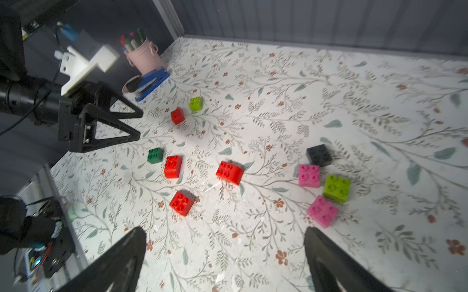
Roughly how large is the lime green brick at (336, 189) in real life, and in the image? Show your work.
Actual span: about 3.5 cm
Opposite edges: (334, 199), (340, 176)
Span in pixels = sqrt((340 - 334)^2 + (199 - 176)^2) = 24 px
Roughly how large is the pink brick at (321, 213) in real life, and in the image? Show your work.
Actual span: about 3.5 cm
Opposite edges: (315, 221), (330, 202)
Span in pixels = sqrt((330 - 315)^2 + (221 - 202)^2) = 24 px
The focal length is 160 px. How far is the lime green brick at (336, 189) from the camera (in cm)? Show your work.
Distance = focal length * actual span / span in pixels = 160 * 3.5 / 24 = 23.3 cm
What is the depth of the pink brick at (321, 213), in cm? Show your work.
Distance = focal length * actual span / span in pixels = 160 * 3.5 / 24 = 23.3 cm
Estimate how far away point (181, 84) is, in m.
0.567
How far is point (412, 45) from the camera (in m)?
0.340
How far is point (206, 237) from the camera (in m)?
0.300
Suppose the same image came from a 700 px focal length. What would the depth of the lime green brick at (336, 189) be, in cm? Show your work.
Distance = focal length * actual span / span in pixels = 700 * 3.5 / 24 = 102.1 cm
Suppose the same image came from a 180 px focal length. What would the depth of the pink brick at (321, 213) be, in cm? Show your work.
Distance = focal length * actual span / span in pixels = 180 * 3.5 / 24 = 26.2 cm
